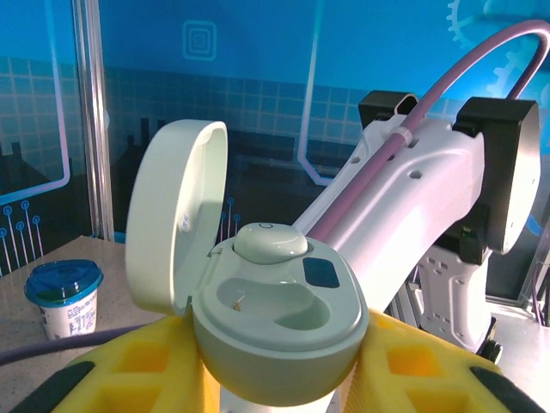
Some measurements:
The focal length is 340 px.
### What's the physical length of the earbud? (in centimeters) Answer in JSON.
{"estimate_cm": 2.1}

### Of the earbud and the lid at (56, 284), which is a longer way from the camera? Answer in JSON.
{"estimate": "lid"}

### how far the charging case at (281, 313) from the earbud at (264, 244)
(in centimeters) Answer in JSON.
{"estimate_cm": 2.1}

